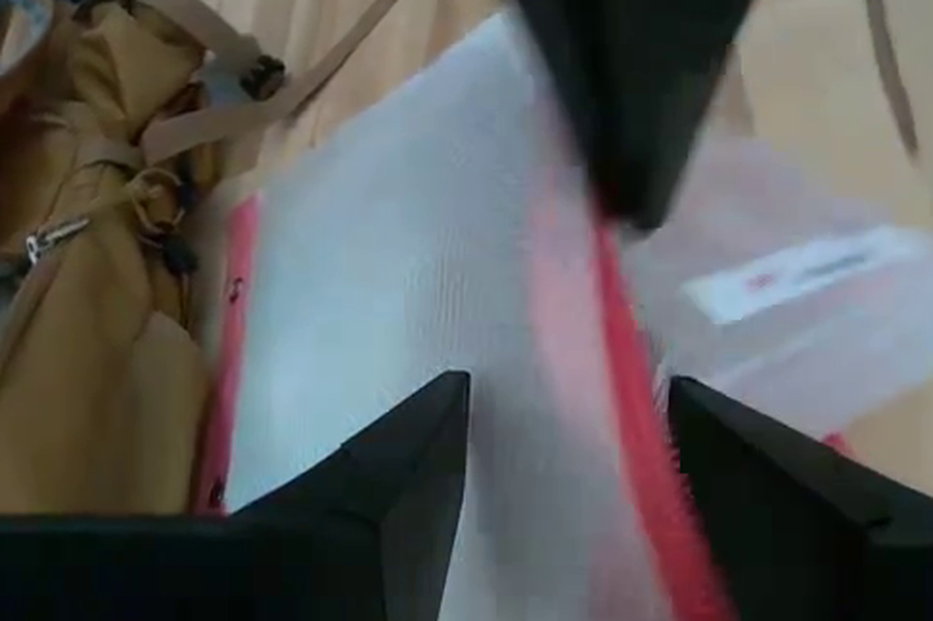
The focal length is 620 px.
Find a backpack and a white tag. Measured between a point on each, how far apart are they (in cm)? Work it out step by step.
Backpack: at (60, 125), depth ≈ 31.6 cm
White tag: at (809, 267), depth ≈ 20.5 cm
Offset across the image ≈ 33.9 cm
Depth offset = 31.6 - 20.5 = 11.1 cm
Total distance = √(offset across the image² + depth offset²) = √(33.9² + 11.1²) = 35.7 cm
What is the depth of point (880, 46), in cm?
23.0
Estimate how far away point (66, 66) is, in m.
0.338
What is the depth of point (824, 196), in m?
0.214
